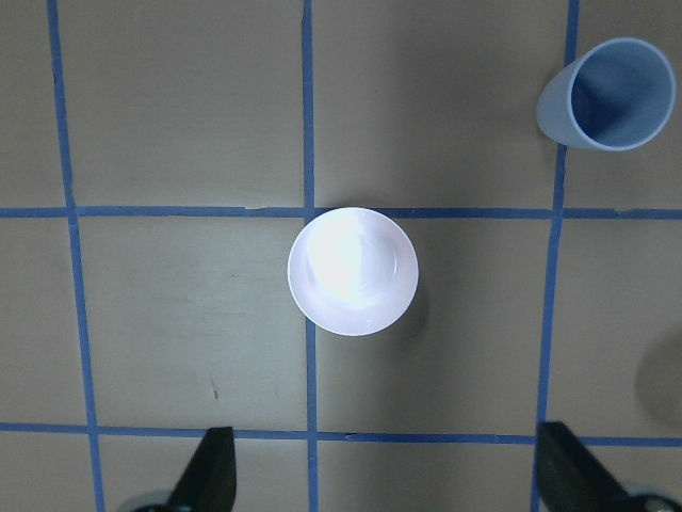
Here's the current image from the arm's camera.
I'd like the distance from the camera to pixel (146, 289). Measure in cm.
50.6

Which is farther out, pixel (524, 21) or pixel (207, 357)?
pixel (207, 357)

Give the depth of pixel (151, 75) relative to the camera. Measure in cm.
46.8

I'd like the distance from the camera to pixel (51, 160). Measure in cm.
48.7

